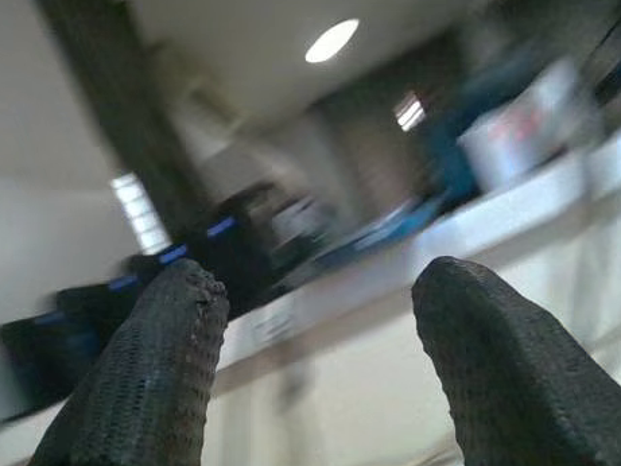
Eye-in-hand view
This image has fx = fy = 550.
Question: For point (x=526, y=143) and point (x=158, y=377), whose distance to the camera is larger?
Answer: point (x=526, y=143)

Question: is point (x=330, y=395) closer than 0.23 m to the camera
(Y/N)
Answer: N.

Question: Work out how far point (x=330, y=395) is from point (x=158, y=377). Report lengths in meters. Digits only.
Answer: 0.451

